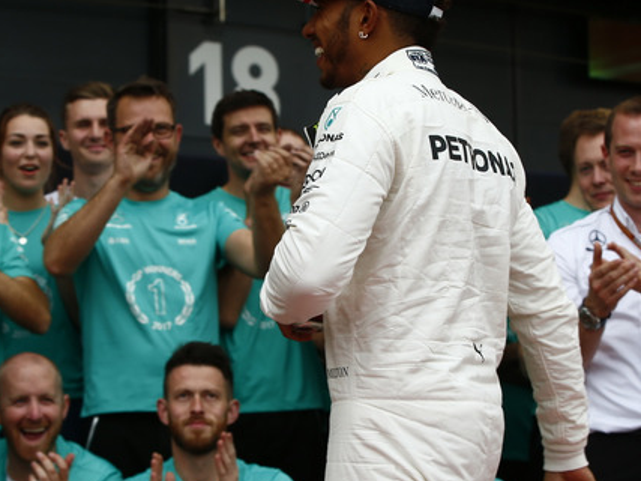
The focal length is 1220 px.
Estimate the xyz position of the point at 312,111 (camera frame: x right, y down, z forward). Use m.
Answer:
(-0.05, -0.86, 8.20)

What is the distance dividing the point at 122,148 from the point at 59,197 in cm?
56

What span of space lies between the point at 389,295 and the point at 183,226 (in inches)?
83.3

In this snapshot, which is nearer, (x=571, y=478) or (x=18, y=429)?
(x=571, y=478)

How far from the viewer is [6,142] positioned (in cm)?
457

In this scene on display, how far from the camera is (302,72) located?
8225 millimetres

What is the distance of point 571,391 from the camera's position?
110 inches

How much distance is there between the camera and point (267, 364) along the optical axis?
4483 millimetres

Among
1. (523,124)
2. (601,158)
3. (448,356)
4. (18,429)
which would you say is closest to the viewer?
(448,356)

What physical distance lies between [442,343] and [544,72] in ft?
24.1

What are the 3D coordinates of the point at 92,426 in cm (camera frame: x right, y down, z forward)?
(-81, 66, 428)

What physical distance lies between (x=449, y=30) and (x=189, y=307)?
5.25 metres

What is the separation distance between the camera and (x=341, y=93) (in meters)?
2.57

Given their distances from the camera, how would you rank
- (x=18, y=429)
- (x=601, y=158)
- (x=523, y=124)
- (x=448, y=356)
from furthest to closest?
(x=523, y=124), (x=601, y=158), (x=18, y=429), (x=448, y=356)

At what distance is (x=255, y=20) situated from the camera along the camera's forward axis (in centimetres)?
812

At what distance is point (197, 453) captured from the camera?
13.4 ft

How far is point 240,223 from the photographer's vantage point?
4504 mm

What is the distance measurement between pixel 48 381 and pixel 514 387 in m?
1.81

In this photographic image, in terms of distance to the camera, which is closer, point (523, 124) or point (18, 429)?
point (18, 429)

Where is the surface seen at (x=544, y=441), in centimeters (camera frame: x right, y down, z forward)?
(51, 46, 283)

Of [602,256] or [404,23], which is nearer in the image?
[404,23]

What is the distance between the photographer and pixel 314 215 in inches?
92.6

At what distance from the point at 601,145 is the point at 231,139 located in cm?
148
